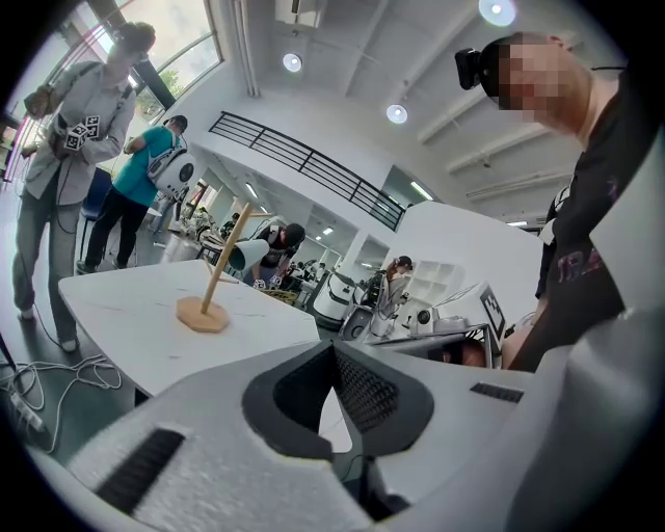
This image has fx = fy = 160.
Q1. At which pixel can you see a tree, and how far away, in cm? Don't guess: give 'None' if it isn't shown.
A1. <202, 314>, 35 centimeters

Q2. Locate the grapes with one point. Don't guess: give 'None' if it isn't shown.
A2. None

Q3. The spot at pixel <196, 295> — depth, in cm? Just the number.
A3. 42

